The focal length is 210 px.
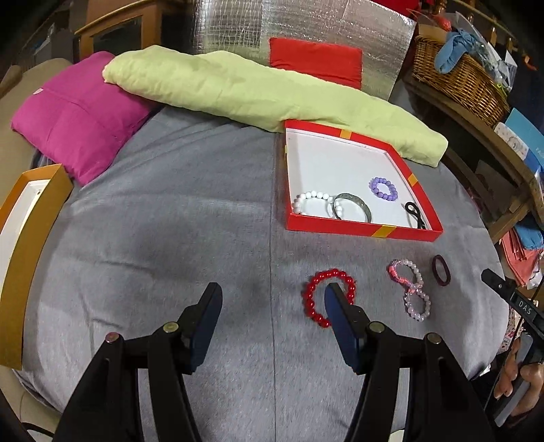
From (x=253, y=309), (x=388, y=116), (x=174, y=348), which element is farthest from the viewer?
(x=388, y=116)

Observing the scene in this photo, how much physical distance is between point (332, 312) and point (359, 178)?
29.6 centimetres

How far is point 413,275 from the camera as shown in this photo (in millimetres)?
234

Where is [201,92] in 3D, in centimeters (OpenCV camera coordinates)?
(-12.9, -26.0, 30.5)

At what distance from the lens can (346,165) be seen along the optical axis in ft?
1.16

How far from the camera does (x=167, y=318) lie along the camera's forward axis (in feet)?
0.57

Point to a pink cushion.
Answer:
(74,116)

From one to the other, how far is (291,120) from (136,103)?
344mm

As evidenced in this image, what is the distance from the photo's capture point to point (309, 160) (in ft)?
1.13

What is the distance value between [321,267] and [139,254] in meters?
0.21

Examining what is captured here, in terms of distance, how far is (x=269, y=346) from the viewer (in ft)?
0.57

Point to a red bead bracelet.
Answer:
[315,299]

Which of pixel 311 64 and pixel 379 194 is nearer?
pixel 379 194

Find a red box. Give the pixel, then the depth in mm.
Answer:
(360,230), 253 mm

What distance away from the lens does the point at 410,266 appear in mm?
241

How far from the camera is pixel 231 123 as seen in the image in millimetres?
392

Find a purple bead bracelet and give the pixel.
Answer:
[384,188]

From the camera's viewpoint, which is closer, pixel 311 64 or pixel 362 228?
pixel 362 228

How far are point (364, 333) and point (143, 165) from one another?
360 mm

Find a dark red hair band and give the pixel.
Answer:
[441,270]

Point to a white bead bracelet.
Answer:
[309, 195]

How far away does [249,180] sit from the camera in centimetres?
29.9

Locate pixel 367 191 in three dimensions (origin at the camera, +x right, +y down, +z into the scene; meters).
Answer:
(0.159, -0.070, 0.316)
